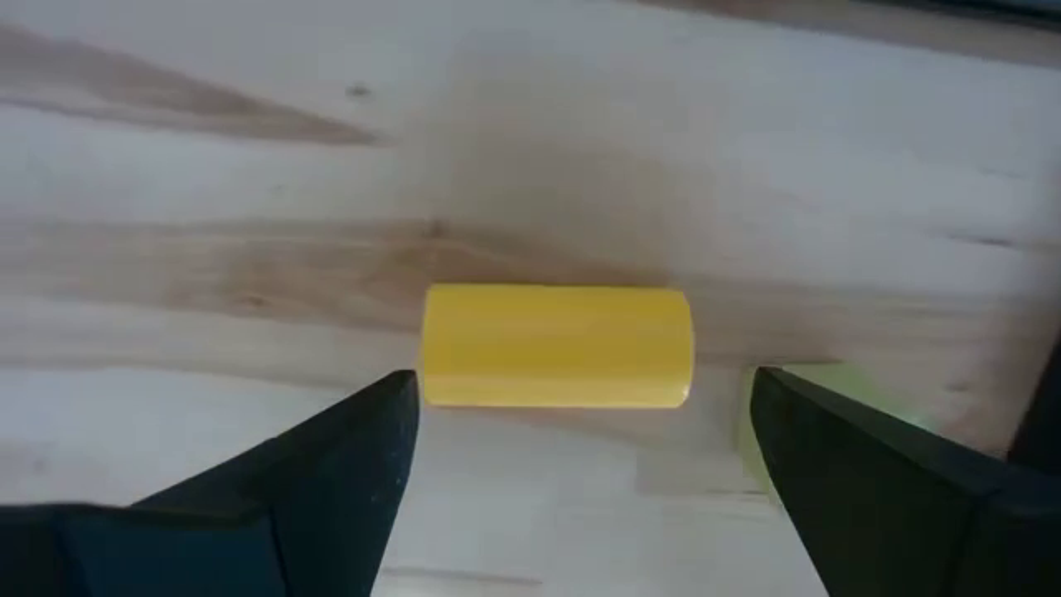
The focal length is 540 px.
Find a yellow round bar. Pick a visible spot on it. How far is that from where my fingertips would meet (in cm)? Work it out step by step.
Where the fingertips would meet: at (588, 396), depth ≈ 10.9 cm
Yellow round bar: at (556, 347), depth ≈ 11.8 cm
Forward = object depth − fingertip depth = 11.8 − 10.9 = 0.9 cm
Right of the fingertips ≈ -0.6 cm
Down from the fingertips ≈ -0.9 cm
Distance = √(forward² + right² + down²) = √(0.9² + (-0.6)² + (-0.9)²) = 1.4 cm
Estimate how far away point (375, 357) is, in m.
0.146
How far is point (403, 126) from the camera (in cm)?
12.8
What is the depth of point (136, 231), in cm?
13.4
